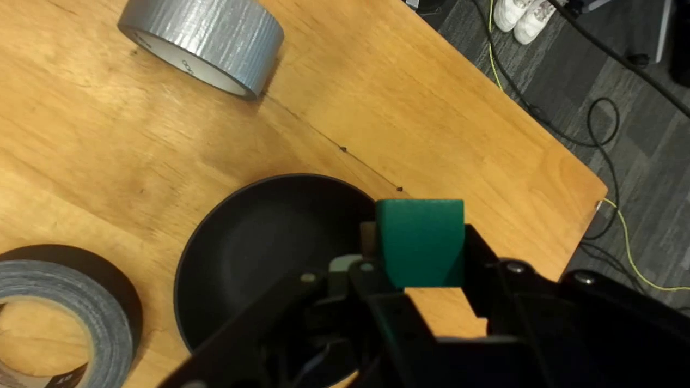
Between pixel (123,330) and pixel (396,195), which is further from where the shot was taken? Pixel (396,195), I'd say.
Tell me the distance from the camera to pixel (217,92). Give it in cm. 32.6 centimeters.
What distance separates pixel (285,356) from the camera? Give it in cm. Maybe 10.1 centimeters.
Roughly how far is pixel (284,172) from pixel (396,195) in the actual scene? Give it in cm. 11.1 centimeters or so.
Can you tell me which is farther away, pixel (269,17) or pixel (631,111)? The more distant is pixel (631,111).
